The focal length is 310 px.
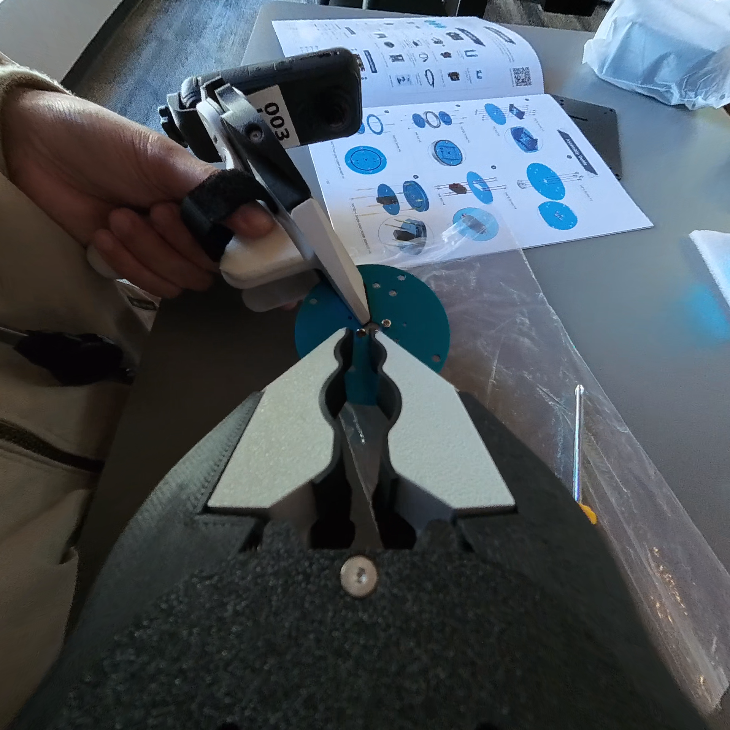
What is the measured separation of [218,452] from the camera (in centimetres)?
7.6

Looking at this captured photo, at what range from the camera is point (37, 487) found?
139 mm

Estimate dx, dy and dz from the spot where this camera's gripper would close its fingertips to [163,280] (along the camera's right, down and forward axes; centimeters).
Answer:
(-11.6, -3.4, 2.5)

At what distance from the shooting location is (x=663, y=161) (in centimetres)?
31.9

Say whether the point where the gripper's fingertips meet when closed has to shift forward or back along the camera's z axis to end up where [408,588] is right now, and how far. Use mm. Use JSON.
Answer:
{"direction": "back", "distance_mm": 104}

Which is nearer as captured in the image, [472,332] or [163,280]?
[163,280]

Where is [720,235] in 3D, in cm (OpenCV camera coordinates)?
(31.6, -11.5, 27.3)

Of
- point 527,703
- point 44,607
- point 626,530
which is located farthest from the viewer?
point 626,530

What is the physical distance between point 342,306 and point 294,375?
0.069 metres

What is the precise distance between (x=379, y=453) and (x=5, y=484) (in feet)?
0.546

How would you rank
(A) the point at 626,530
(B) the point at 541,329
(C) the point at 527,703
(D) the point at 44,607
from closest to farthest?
(C) the point at 527,703
(D) the point at 44,607
(A) the point at 626,530
(B) the point at 541,329

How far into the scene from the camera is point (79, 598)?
0.144 metres

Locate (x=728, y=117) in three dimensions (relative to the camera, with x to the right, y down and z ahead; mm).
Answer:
(435, -296, 366)

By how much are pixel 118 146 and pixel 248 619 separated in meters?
0.200

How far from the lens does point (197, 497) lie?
66 mm

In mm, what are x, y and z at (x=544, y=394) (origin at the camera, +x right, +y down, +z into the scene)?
(119, 20, 203)

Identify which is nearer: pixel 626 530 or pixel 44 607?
pixel 44 607

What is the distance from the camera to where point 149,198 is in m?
0.160

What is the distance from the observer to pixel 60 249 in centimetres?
16.4

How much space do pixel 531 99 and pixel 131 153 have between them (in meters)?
0.409

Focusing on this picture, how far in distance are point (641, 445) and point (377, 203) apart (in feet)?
0.858

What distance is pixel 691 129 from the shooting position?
349 millimetres

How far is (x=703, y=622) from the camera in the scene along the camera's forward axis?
15.6 cm

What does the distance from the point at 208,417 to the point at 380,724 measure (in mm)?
174

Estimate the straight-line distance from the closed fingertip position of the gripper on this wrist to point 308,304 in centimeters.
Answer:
3.5

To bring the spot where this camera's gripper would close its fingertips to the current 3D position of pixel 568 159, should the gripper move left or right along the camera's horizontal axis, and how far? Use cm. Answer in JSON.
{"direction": "right", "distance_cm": 20.5}

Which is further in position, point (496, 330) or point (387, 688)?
point (496, 330)
